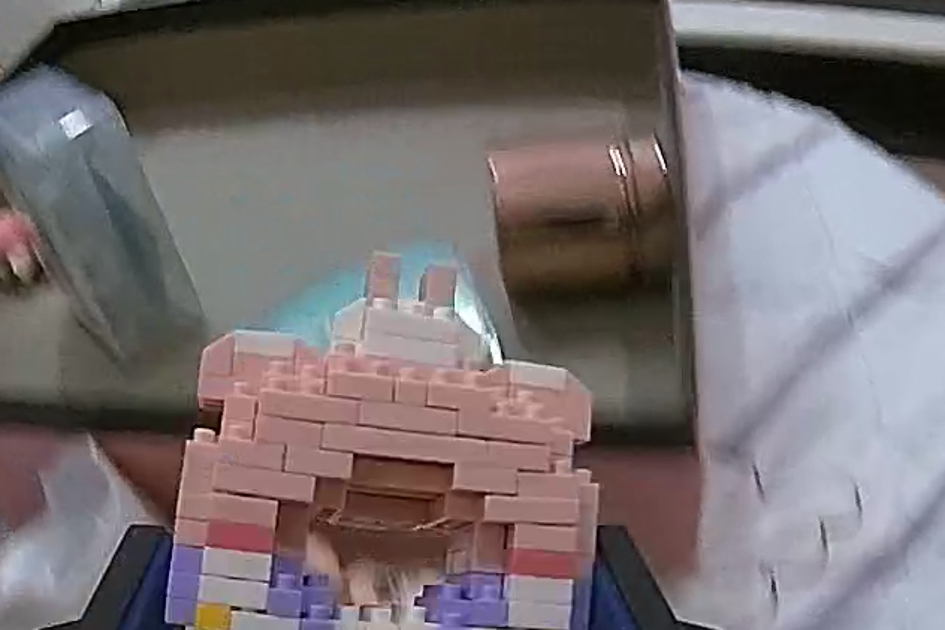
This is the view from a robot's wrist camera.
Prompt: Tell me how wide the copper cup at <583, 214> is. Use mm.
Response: The real-world width of the copper cup at <583, 214> is close to 52 mm.

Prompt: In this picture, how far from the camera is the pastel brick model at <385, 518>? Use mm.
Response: The pastel brick model at <385, 518> lies at roughly 107 mm from the camera.

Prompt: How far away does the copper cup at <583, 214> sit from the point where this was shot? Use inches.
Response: The estimated depth of the copper cup at <583, 214> from the camera is 10.3 in.

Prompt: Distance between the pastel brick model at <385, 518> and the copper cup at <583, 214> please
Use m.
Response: Straight-line distance, the pastel brick model at <385, 518> to the copper cup at <583, 214>: 0.174 m.

